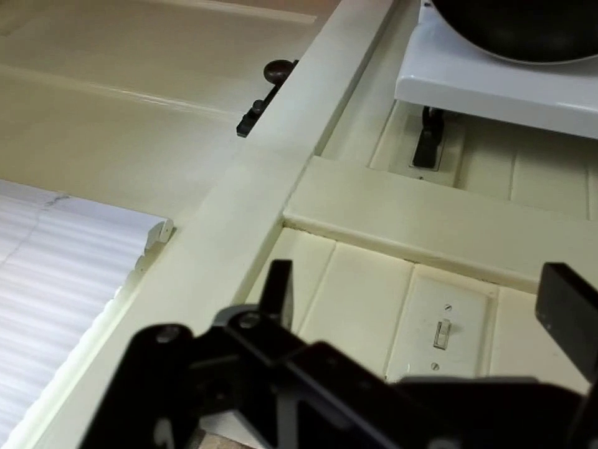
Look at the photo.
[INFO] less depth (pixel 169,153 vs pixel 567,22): Pixel 567,22
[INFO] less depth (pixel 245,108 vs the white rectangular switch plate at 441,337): The white rectangular switch plate at 441,337
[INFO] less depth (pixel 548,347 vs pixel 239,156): Pixel 548,347
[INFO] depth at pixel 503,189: 0.513 m
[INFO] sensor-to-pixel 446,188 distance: 0.506 m
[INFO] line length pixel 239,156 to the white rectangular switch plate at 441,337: 0.306 m
